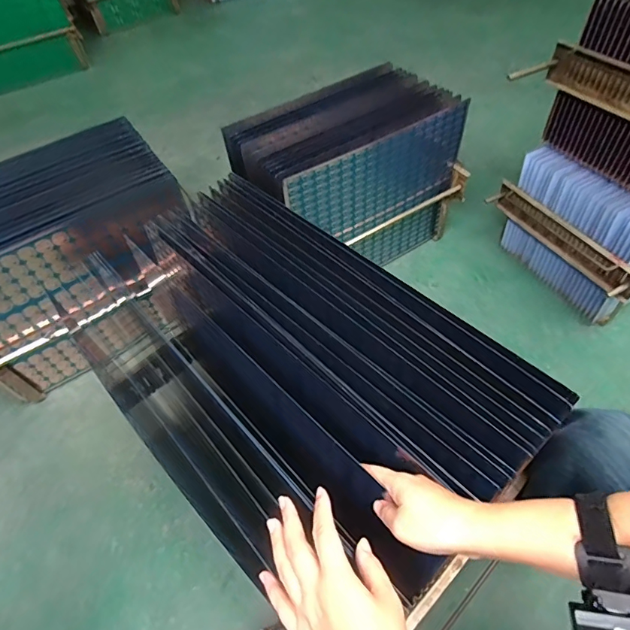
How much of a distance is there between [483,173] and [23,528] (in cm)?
158.1

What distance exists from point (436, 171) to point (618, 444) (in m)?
0.832

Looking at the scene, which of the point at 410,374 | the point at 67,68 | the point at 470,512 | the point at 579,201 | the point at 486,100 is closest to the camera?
the point at 470,512

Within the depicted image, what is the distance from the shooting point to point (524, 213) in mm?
1097

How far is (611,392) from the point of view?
39.94 inches

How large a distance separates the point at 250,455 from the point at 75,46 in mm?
2421

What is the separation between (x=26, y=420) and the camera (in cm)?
106.1

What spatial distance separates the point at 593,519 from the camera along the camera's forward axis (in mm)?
313

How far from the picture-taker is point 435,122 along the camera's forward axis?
100.0 cm

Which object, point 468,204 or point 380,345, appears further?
point 468,204

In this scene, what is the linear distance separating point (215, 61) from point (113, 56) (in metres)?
0.608

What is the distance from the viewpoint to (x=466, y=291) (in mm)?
1189

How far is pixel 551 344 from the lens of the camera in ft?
3.620

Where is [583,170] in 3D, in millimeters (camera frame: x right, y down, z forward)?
(602, -324, 996)

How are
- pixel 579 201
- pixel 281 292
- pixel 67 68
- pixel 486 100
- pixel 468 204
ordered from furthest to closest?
pixel 67 68
pixel 486 100
pixel 468 204
pixel 579 201
pixel 281 292

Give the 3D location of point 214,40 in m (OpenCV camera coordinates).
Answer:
(-0.504, -1.375, 2.231)

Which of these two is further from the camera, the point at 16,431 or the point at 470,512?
the point at 16,431

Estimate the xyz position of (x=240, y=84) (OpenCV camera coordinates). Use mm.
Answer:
(-330, -1016, 1959)

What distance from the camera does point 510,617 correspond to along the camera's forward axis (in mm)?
722

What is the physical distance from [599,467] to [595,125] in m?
0.782

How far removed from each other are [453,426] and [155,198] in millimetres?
772

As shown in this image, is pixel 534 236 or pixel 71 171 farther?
pixel 534 236

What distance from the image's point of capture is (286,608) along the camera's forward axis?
0.359 m
